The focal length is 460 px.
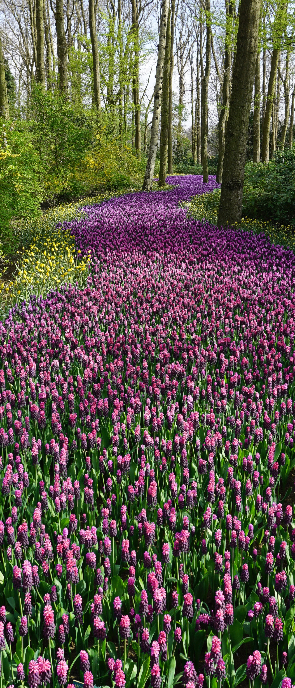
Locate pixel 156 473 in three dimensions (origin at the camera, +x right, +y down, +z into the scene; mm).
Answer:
(59, 804, 2877)

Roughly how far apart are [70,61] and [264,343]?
35.0 meters

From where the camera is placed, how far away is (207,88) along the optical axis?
825 inches

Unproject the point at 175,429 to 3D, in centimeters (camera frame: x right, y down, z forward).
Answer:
(20, 59, 319)

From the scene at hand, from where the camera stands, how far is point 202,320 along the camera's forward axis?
4895mm

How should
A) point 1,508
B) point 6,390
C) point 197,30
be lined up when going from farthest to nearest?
point 197,30 > point 6,390 > point 1,508

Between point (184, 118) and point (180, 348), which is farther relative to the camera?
point (184, 118)

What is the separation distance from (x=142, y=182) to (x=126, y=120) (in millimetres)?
16489

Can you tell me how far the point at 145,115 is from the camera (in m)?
39.6

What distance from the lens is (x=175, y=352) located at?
420 centimetres

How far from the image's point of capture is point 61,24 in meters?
18.5

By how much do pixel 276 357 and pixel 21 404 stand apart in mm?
2097

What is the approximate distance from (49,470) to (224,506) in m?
1.32

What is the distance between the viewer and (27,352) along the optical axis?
14.0 feet

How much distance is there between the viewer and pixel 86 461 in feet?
8.75

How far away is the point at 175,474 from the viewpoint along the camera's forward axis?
2697 mm

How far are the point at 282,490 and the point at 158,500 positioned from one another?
913 millimetres

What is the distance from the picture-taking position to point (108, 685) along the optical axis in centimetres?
168

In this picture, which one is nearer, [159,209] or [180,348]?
[180,348]

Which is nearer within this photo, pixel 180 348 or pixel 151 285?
pixel 180 348

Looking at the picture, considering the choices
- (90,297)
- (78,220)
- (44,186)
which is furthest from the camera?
(44,186)

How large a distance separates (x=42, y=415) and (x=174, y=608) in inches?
60.7

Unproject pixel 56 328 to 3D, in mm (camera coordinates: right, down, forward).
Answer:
(-956, -166, 4836)
